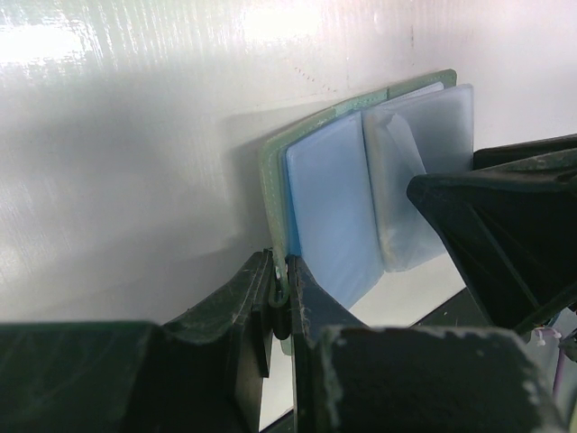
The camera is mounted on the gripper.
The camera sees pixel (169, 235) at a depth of 5 inches.
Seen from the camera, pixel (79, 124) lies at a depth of 4 inches.
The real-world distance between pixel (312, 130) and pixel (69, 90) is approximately 3 inches.
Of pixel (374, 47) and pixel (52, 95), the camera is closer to pixel (52, 95).
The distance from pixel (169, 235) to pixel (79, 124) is 2 inches.
